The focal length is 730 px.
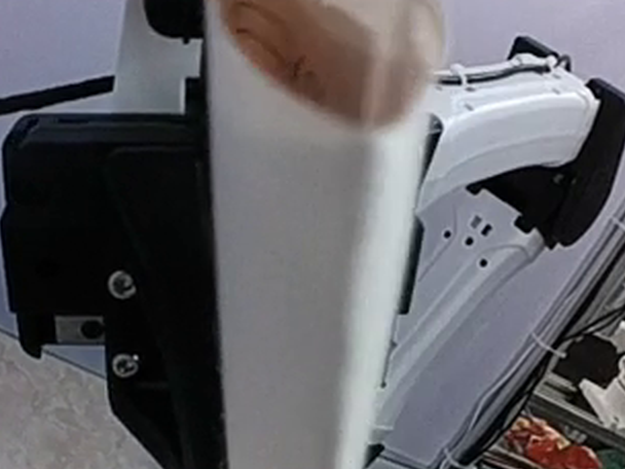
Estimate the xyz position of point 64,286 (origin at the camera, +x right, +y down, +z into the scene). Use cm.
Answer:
(-6.0, 1.3, 17.0)

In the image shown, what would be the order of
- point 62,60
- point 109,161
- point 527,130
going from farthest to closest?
point 62,60, point 527,130, point 109,161

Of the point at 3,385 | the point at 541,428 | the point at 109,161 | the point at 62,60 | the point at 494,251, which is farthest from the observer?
the point at 541,428

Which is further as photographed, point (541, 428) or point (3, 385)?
point (541, 428)

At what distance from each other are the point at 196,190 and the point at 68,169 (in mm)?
35

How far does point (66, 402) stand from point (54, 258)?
0.479 metres

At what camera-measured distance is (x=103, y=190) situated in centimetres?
15.6

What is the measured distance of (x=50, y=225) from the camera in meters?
0.162

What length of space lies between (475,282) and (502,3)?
0.930ft

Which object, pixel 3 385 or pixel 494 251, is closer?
pixel 494 251

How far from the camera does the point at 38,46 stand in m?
0.618

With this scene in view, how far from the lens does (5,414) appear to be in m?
0.540

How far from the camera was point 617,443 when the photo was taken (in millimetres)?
1256

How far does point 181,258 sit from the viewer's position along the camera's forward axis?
0.137m

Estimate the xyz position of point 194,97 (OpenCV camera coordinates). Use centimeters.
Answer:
(-2.6, -3.1, 16.0)

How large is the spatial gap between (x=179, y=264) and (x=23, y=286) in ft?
0.190

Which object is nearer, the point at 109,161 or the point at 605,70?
the point at 109,161

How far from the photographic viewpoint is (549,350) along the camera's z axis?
29.91 inches

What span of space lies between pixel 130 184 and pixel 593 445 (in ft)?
4.315

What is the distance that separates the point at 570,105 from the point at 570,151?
0.031m

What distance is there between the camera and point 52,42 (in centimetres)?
61.8

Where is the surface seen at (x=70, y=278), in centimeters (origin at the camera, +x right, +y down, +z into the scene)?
(-5.8, 1.0, 16.8)

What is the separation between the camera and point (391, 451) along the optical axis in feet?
2.647
